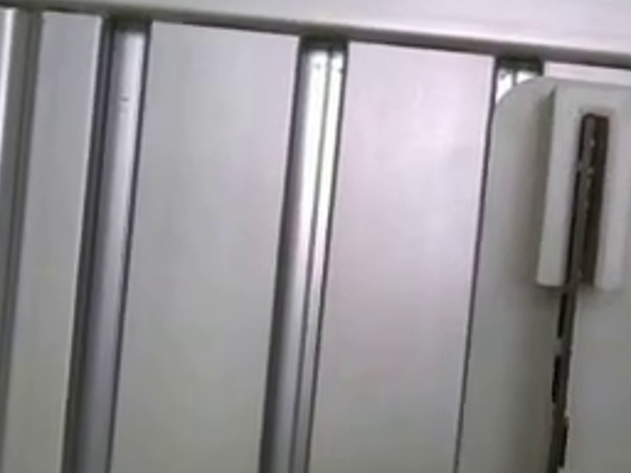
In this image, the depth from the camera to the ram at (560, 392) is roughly 7 inches.
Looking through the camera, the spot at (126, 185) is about 8 inches away.
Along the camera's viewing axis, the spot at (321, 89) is 8 inches out.
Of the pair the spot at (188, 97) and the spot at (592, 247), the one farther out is the spot at (188, 97).
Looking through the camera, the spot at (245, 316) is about 8 inches away.
